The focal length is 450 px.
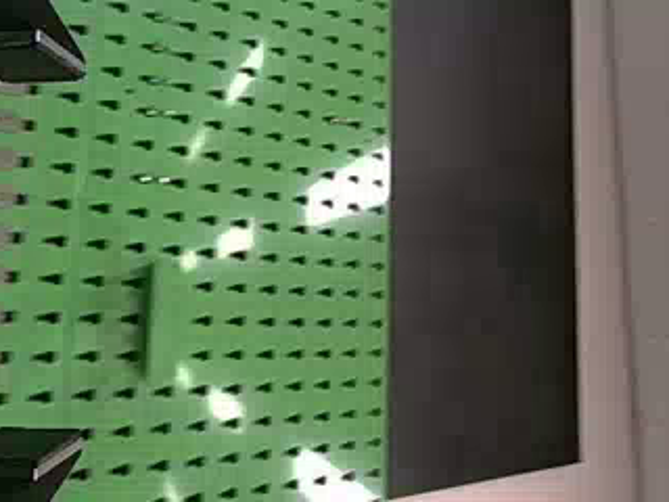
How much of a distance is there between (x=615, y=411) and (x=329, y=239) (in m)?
0.982

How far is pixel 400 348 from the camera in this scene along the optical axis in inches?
34.78

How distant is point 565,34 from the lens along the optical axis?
1.201 m

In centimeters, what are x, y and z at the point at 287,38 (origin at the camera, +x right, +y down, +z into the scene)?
(-8.0, -35.7, 75.7)

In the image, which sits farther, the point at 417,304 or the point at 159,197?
the point at 417,304

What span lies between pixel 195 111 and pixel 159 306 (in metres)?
0.303

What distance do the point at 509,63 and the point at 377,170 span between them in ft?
1.740

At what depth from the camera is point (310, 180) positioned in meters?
0.750

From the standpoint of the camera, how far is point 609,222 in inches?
50.72

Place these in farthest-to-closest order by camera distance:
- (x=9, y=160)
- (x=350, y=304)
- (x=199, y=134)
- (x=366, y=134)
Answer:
(x=366, y=134), (x=350, y=304), (x=199, y=134), (x=9, y=160)

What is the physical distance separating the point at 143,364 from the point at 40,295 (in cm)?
15.7

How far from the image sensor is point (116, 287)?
0.593 m

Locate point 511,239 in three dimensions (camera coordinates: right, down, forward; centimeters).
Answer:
(39.9, -2.6, 105.0)

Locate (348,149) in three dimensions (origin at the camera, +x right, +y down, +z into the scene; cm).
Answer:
(2.2, -17.6, 79.2)

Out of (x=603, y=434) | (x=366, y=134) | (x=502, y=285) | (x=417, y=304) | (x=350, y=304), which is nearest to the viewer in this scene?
(x=350, y=304)

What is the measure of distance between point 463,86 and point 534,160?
25.6cm

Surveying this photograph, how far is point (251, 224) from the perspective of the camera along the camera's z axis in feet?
2.276

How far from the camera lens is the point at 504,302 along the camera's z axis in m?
1.025

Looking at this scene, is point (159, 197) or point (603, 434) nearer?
point (159, 197)

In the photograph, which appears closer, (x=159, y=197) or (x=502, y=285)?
(x=159, y=197)

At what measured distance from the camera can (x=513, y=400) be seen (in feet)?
3.323

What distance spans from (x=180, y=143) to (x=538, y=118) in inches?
34.51

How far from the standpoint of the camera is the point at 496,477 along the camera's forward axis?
977mm
